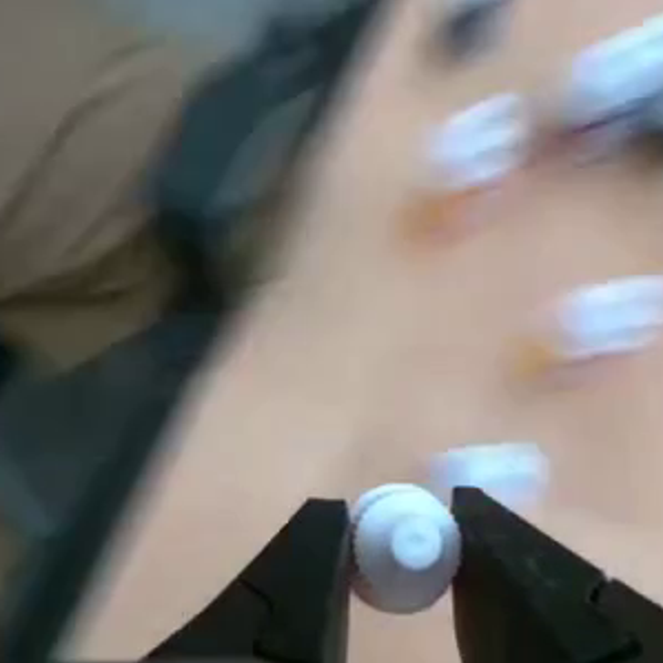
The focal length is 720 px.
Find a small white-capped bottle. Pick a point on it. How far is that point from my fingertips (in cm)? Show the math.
Where the fingertips would meet: pixel (397, 515), depth ≈ 10.9 cm
Small white-capped bottle: pixel (404, 524), depth ≈ 9.3 cm
Ahead = object depth − fingertip depth = 9.3 − 10.9 = -1.6 cm
Right of the fingertips ≈ -0.1 cm
Down from the fingertips ≈ -0.2 cm
Straight-line distance = √(ahead² + right² + down²) = √((-1.6)² + (-0.1)² + (-0.2)²) = 1.6 cm
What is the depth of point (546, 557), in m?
0.079
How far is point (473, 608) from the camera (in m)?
0.086
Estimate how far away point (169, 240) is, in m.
0.180
